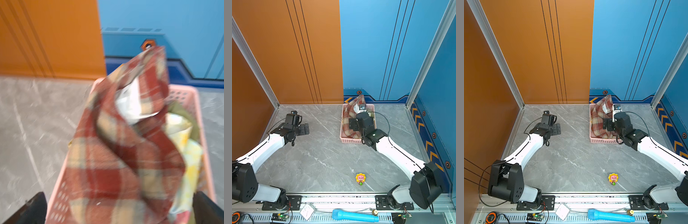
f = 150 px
fingertips → the floral skirt at (189, 164) (inches) = 8
fingertips → the plaid skirt at (118, 169) (inches) = 5
